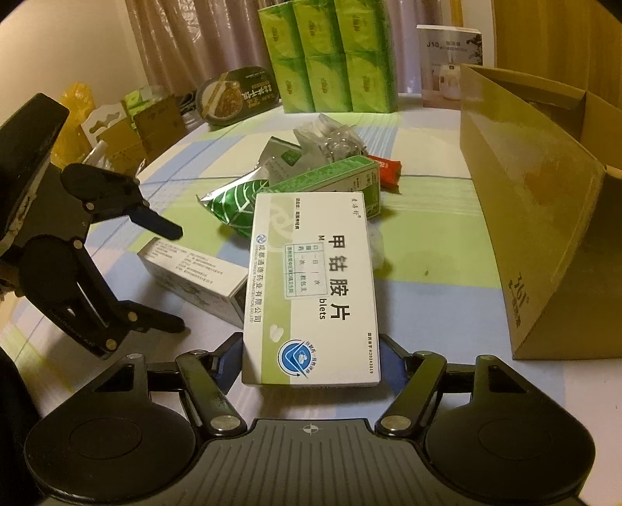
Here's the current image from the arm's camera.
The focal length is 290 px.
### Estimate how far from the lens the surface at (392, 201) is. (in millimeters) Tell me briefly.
Seen from the camera, the surface at (392, 201) lies at a depth of 286mm.

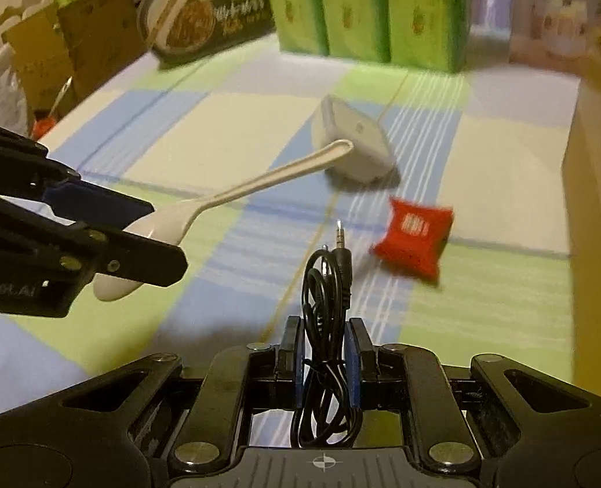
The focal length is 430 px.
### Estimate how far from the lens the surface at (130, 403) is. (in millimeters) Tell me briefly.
Seen from the camera, the surface at (130, 403) lies at a depth of 70mm.

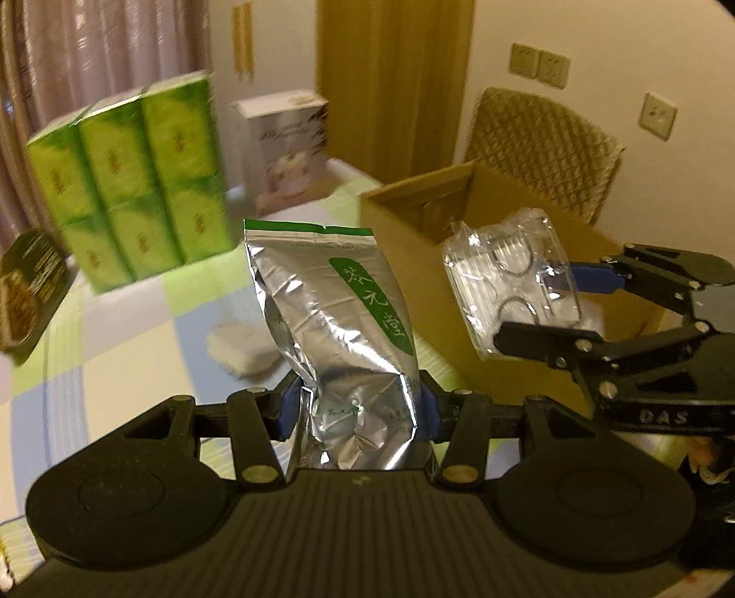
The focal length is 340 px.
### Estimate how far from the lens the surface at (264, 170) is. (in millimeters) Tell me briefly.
Seen from the camera, the surface at (264, 170) lies at a depth of 505mm.

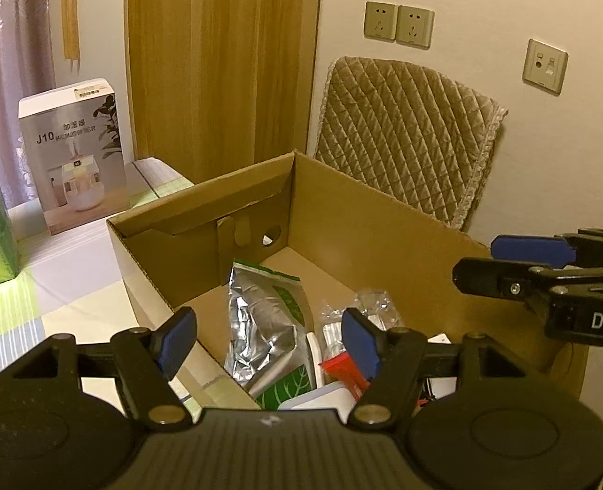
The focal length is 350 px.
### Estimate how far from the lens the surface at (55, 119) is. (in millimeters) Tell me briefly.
Seen from the camera, the surface at (55, 119) lies at a depth of 332mm.

